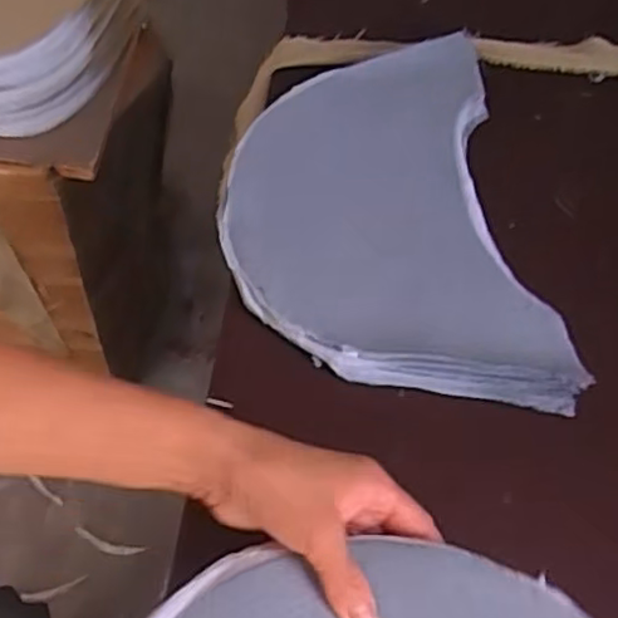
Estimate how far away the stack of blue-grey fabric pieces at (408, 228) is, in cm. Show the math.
Edge pixels: (429, 40), (564, 416)
Physical size: about 28.1 cm
Size in the image = sqrt((564 - 429)^2 + (416 - 40)^2) = 400 px
Focal length: about 780 px
Depth = focal length * physical size / size in the image = 780 * 28.1 / 400 = 54.8 cm
